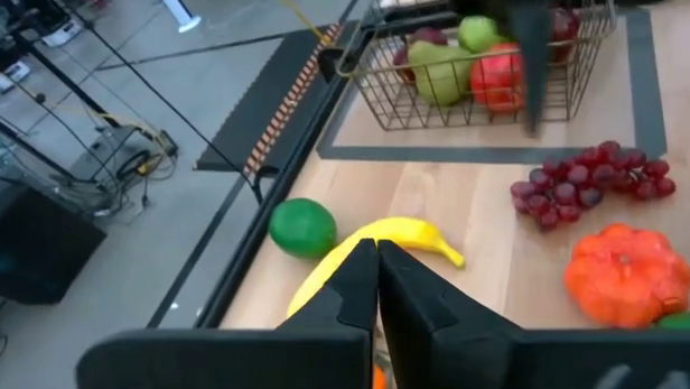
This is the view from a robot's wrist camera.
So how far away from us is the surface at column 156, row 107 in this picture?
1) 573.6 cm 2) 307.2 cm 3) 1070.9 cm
2

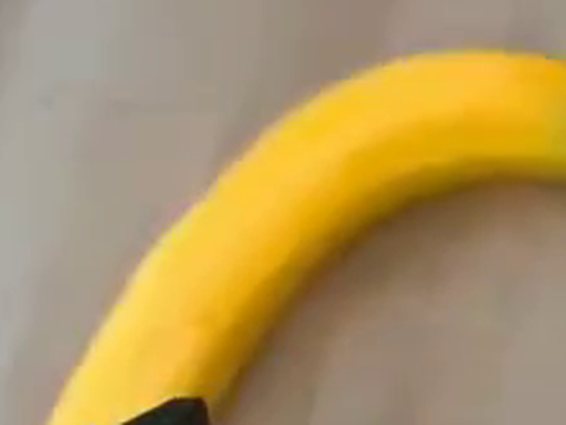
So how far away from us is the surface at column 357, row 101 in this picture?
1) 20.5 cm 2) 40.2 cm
1

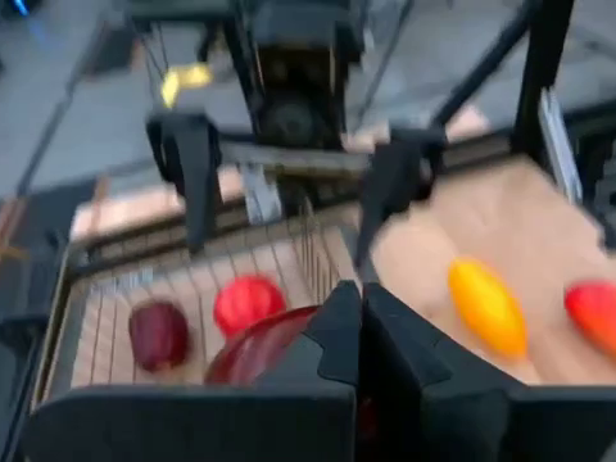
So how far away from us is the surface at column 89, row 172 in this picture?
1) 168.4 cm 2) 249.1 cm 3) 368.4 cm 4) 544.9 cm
2

